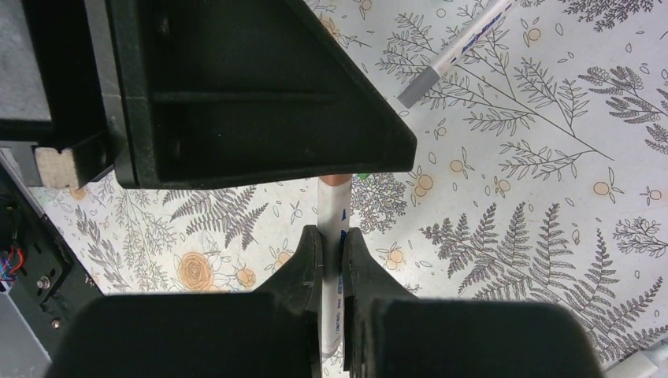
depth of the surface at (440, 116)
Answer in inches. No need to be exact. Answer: The depth is 9 inches.
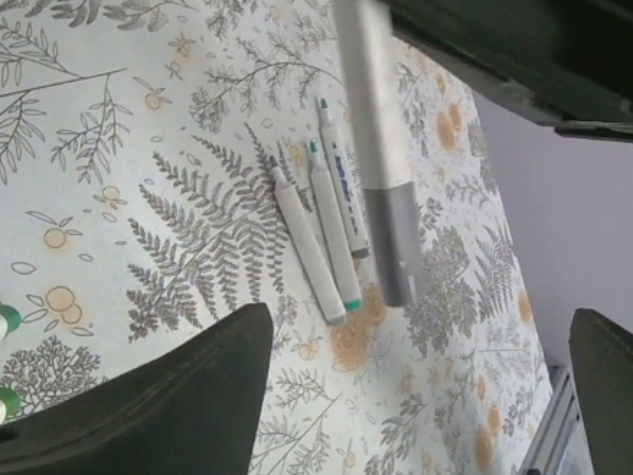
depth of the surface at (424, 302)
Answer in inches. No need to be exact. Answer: The depth is 20 inches.
